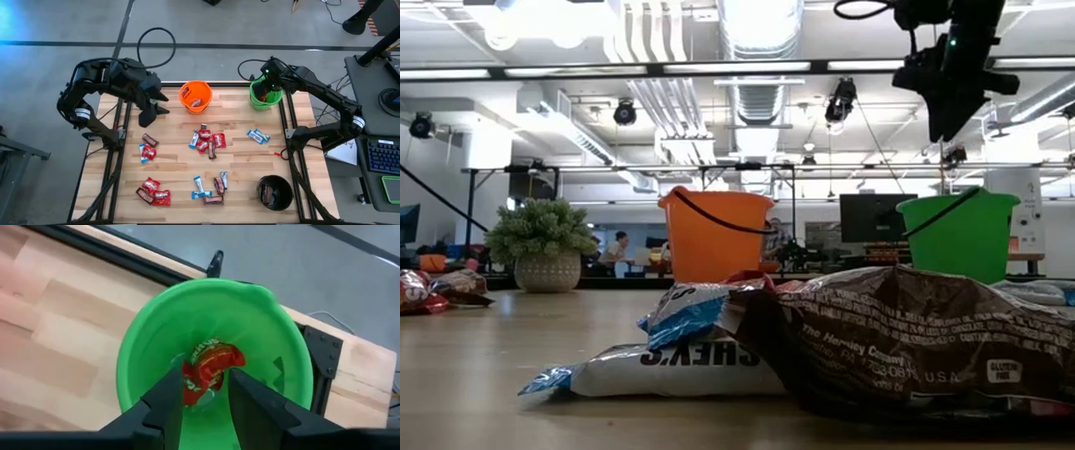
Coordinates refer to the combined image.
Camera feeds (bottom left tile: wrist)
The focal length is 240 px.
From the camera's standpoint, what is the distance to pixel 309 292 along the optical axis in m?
1.382

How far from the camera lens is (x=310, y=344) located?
1.149 feet

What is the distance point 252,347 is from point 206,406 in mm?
103

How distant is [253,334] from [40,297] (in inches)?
11.01

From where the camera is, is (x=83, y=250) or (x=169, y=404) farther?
(x=83, y=250)

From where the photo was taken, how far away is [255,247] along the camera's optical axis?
138.1 centimetres

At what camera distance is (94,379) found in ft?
1.014

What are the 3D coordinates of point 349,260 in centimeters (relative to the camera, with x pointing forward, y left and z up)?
(148.8, -89.1, 45.6)

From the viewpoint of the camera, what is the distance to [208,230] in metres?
1.348

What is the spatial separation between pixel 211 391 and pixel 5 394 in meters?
0.257

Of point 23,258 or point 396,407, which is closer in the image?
point 23,258

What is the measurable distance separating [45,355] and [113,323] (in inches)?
3.75

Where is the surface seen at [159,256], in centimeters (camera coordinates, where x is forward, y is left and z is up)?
(35.0, 5.8, 11.6)

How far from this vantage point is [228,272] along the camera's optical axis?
131.0 centimetres

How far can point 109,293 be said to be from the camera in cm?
33.5

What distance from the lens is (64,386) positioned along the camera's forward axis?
0.301 meters

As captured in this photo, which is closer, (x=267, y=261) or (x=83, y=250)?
(x=83, y=250)

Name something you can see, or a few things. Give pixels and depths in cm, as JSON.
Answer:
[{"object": "green bucket", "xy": [167, 326], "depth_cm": 25.1}]
